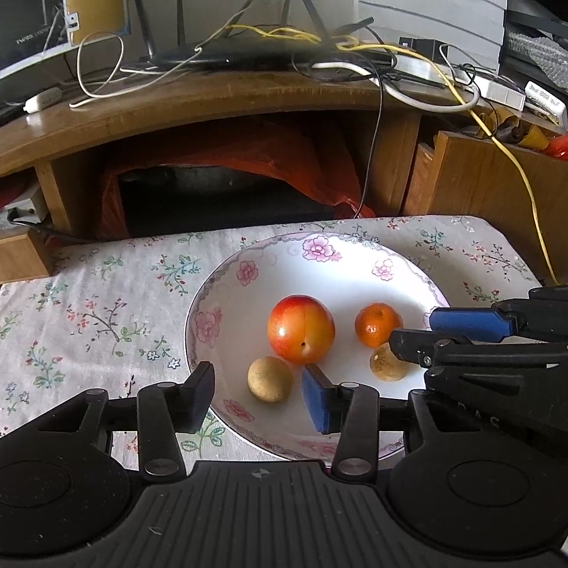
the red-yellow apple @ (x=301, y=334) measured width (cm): 4
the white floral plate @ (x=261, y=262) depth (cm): 26
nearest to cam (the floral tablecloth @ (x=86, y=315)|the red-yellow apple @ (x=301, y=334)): red-yellow apple
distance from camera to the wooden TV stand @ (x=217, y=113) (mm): 255
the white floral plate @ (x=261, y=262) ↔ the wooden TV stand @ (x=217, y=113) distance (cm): 14
